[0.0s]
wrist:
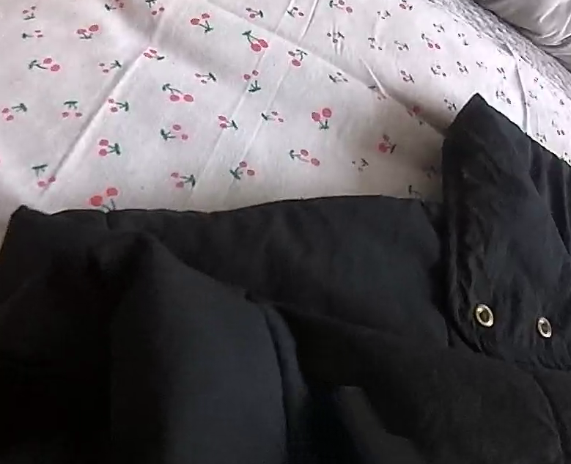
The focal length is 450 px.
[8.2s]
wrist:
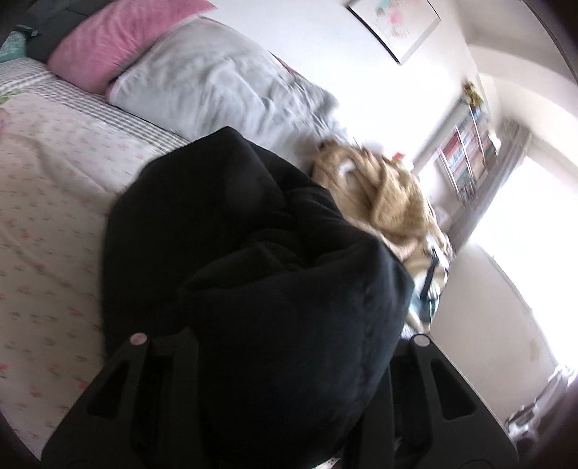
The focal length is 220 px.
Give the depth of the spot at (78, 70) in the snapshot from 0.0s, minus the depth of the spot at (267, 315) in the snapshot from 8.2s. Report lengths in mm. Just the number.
134

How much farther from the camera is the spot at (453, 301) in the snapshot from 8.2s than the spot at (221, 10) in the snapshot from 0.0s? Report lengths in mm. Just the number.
1501

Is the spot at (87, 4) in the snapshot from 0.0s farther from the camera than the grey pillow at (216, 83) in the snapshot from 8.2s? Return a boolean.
False

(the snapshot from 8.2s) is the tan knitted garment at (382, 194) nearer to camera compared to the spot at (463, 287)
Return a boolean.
True

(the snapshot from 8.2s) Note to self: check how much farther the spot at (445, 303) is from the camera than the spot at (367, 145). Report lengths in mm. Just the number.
638

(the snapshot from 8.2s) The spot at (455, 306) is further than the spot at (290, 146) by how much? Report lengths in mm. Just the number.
967

